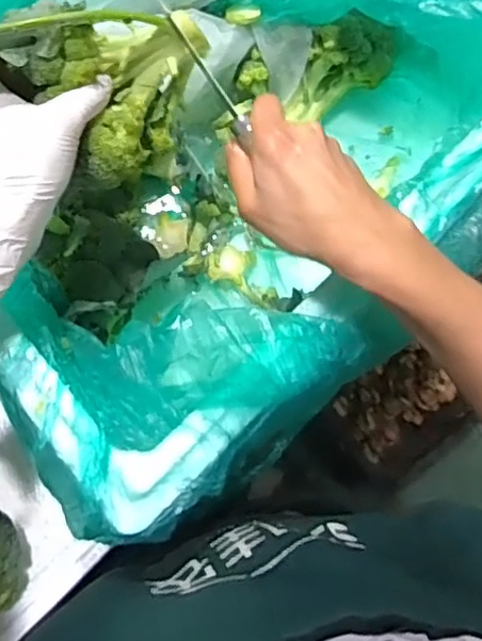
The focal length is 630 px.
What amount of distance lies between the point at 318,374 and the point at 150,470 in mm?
117

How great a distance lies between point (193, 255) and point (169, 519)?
0.279m

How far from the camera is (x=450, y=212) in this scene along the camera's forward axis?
456mm

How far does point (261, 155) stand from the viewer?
0.363 meters

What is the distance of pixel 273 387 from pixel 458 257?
162 mm

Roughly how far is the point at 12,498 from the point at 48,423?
0.744 feet

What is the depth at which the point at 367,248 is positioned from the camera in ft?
1.173

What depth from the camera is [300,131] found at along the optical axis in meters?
0.365

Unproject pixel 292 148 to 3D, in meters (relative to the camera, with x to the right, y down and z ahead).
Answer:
(0.030, -0.100, 0.360)

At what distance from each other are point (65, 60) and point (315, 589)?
0.995 feet

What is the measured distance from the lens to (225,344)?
0.395 metres

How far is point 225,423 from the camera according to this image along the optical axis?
1.362ft

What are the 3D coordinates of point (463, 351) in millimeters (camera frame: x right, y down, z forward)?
(118, 12, 374)

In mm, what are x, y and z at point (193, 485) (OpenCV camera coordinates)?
(-31, 93, 412)

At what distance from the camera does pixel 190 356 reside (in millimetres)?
392

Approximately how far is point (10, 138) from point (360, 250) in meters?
0.209

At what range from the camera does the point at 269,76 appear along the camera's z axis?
2.052 ft

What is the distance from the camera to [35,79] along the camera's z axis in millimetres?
351
